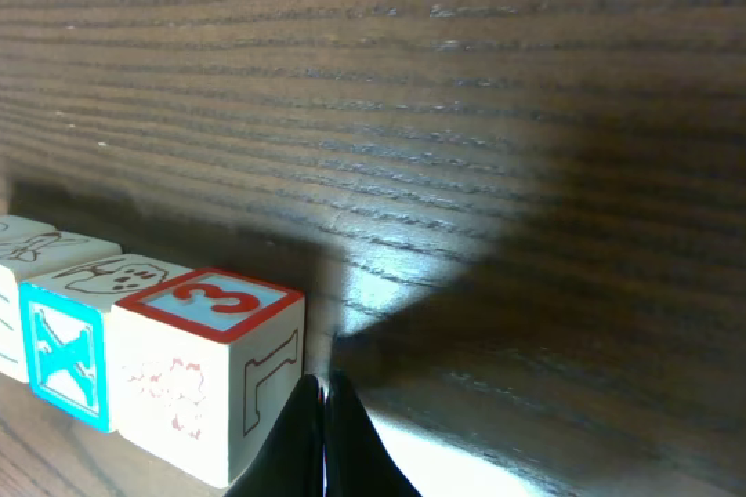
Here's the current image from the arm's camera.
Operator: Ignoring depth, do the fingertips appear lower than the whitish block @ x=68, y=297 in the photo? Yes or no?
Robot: yes
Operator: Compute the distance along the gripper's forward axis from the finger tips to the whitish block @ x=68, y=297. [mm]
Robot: 9 mm
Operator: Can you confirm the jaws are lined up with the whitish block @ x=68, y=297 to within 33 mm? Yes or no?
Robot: no
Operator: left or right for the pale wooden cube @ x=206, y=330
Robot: left
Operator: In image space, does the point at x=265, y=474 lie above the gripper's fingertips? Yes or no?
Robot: no
